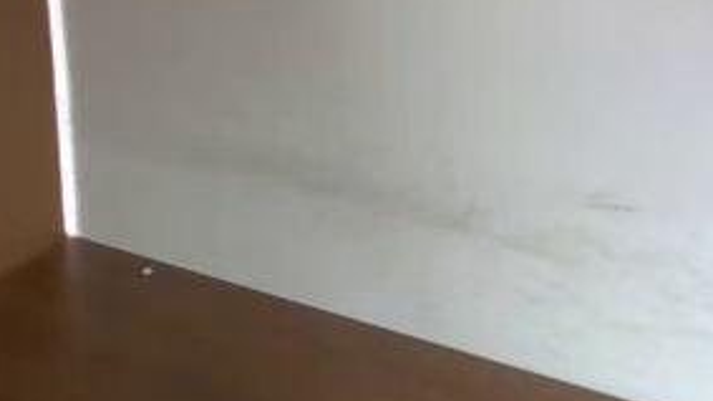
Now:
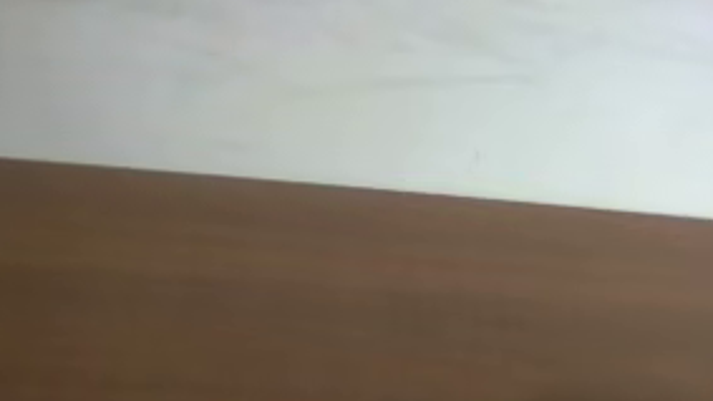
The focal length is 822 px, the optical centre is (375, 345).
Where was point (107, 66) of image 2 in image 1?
[476, 281]
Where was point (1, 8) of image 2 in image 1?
[411, 230]
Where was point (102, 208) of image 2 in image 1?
[450, 392]
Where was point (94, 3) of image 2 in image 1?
[479, 238]
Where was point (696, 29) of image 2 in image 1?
out of view
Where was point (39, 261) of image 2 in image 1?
out of view
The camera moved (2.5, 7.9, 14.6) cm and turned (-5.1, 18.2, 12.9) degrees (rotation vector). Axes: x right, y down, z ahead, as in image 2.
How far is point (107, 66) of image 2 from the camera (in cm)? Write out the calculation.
Same point in image 1: (476, 281)
Lens distortion: small
With the camera's turn undone = (476, 281) rotated by (5.1, -18.2, -12.9) degrees = (188, 214)
Shift in y = 214 - 66 = 148 px
Pixels from centre = 214 - 345 = -131 px
Depth = (focal length × move down - pixels from centre × move ahead) / shift = (822 × 7.9 - (-131) × 14.6) / 148 = (6493.8 - (-1912.6)) / 148 = 8406.4 / 148 = 56.8 cm
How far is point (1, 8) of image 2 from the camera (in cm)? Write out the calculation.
Same point in image 1: (411, 230)
Lens distortion: small
With the camera's turn undone = (411, 230) rotated by (5.1, -18.2, -12.9) degrees = (107, 173)
Shift in y = 173 - 8 = 165 px
Pixels from centre = 173 - 345 = -172 px
Depth = (focal length × move down - pixels from centre × move ahead) / shift = (822 × 7.9 - (-172) × 14.6) / 165 = (6493.8 - (-2511.2)) / 165 = 9005 / 165 = 54.6 cm
